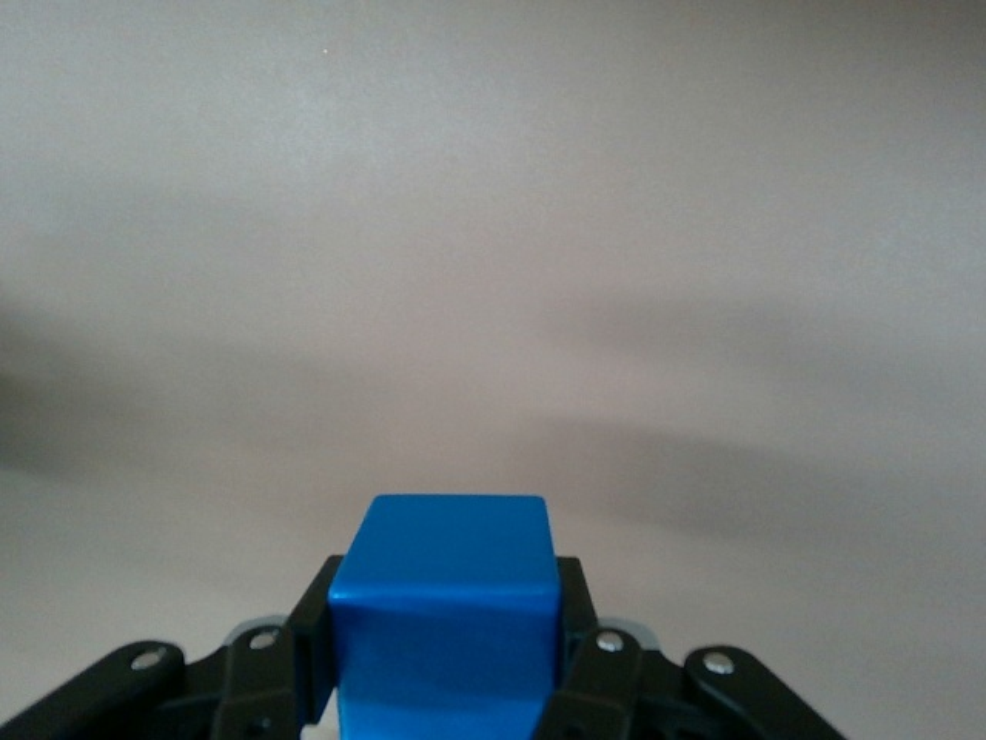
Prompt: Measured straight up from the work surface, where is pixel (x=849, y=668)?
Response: Its height is 0.0 cm.

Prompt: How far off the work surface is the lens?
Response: It's 33.7 cm up.

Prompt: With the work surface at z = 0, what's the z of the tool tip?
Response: The tips are 19.7 cm up.

